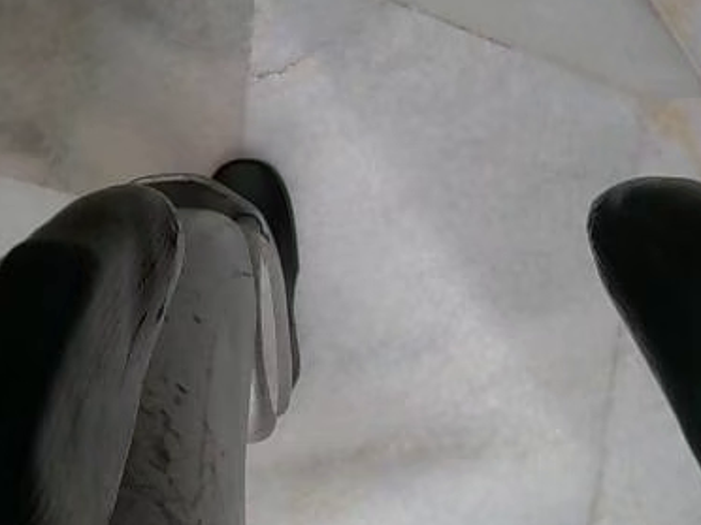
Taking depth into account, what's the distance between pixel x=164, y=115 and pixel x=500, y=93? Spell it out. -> Twenty-seven centimetres.
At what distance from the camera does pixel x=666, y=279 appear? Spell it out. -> Nine centimetres.
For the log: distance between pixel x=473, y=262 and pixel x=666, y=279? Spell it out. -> Fifty-six centimetres.
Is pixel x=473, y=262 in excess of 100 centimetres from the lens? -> No.
